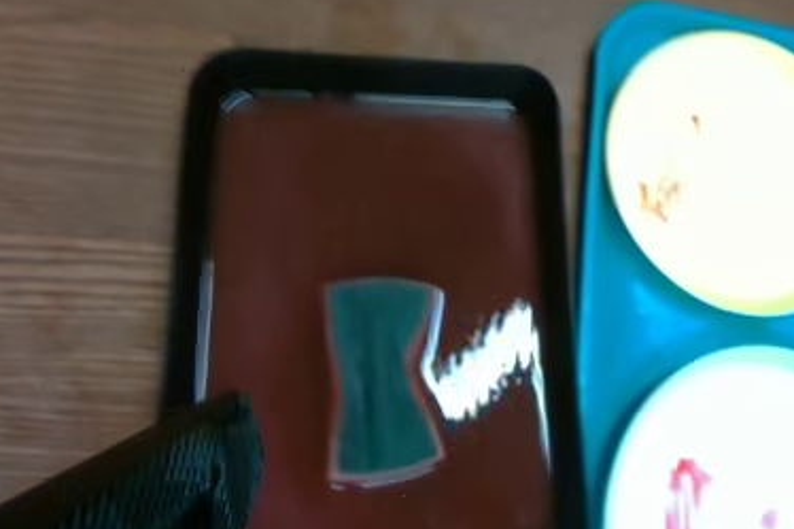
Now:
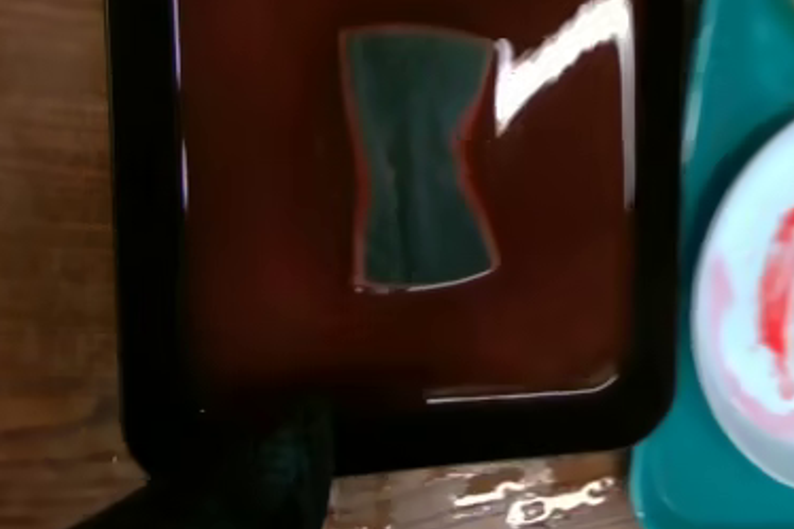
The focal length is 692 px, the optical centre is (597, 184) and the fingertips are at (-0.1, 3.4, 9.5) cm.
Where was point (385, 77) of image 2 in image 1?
[356, 310]
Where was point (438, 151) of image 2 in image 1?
[395, 365]
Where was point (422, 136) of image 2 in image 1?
[383, 354]
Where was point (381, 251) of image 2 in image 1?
[351, 445]
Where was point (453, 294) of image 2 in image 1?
[408, 487]
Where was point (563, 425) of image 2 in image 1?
out of view
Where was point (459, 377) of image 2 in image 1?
out of view
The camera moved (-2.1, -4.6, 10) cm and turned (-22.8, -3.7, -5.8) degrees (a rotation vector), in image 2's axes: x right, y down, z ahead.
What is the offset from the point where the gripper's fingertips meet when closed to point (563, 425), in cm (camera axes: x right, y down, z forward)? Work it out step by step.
Same point in image 1: out of view, so can't triangulate
Estimated depth: about 28.8 cm
Right of the camera = (x - centre x) * depth / focal length = (563 - 597) * 28.8 / 692 = -1.4 cm
Down from the camera = (y - centre y) * depth / focal length = (425 - 184) * 28.8 / 692 = 10.0 cm
From the fingertips = (right, down, depth) - fingertips = (-1.4, 10.0, 28.8) - (-0.1, 3.4, 9.5) = (-1.3, 6.6, 19.3) cm
Between the fingers? no
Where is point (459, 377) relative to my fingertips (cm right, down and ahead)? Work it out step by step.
Same point in image 1: out of view, so can't triangulate
Estimated depth: about 27.9 cm
Right of the camera = (x - centre x) * depth / focal length = (459 - 597) * 27.9 / 692 = -5.6 cm
Down from the camera = (y - centre y) * depth / focal length = (377 - 184) * 27.9 / 692 = 7.8 cm
From the fingertips = (right, down, depth) - fingertips = (-5.6, 7.8, 27.9) - (-0.1, 3.4, 9.5) = (-5.5, 4.4, 18.4) cm
Between the fingers? no
